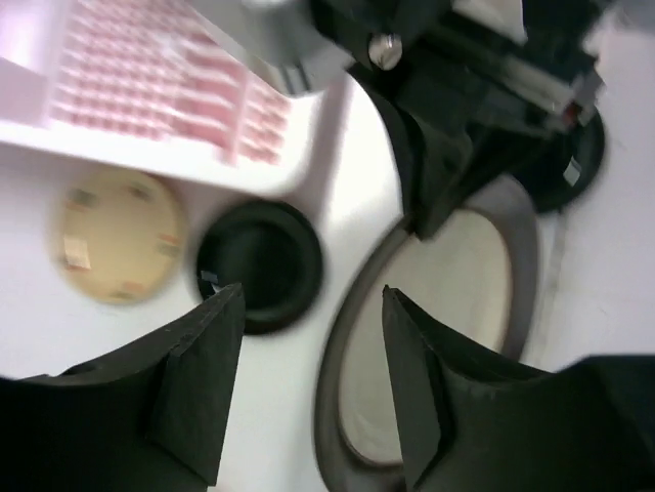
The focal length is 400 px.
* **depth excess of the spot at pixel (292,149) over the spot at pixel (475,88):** 32.7 cm.
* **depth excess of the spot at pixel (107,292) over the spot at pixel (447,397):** 38.2 cm.
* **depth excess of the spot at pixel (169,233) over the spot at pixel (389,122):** 28.8 cm.
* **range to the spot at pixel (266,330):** 43.3 cm.
